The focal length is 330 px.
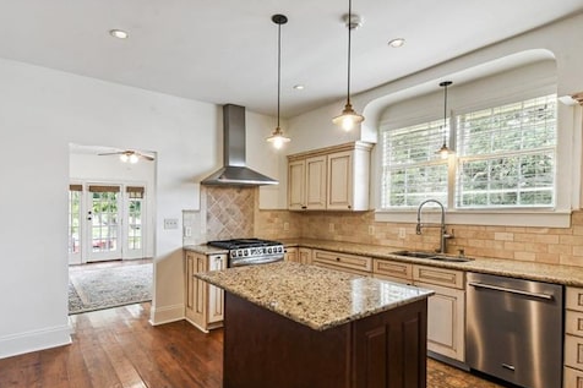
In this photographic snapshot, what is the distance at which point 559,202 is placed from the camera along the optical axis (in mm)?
2869

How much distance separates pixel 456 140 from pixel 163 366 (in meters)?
3.65

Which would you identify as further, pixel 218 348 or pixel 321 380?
pixel 218 348

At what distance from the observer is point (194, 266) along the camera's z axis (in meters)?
3.88

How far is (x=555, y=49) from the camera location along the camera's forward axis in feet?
8.73

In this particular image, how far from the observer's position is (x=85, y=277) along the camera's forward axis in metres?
6.19

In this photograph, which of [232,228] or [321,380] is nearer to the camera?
[321,380]

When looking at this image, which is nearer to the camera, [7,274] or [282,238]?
[7,274]

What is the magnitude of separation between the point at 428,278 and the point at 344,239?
171 centimetres

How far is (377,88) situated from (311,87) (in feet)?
2.52

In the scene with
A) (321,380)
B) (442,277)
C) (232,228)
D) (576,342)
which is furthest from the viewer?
(232,228)

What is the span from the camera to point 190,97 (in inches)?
166

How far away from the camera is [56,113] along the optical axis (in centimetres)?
335

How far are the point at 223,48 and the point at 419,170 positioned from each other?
2.51m

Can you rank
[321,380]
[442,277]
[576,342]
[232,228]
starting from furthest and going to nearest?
[232,228] → [442,277] → [576,342] → [321,380]

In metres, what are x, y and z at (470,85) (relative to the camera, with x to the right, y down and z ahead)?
(1.83, -1.11, 3.54)

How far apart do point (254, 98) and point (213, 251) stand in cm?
200

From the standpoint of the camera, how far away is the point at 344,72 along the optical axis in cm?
354

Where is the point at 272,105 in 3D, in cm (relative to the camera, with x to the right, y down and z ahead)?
(-27, -119, 460)

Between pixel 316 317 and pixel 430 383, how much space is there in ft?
6.15

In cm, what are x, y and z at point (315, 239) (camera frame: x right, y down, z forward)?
(36, 70, 505)

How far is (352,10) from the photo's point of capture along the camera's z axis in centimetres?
243

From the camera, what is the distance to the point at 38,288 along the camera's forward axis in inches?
124
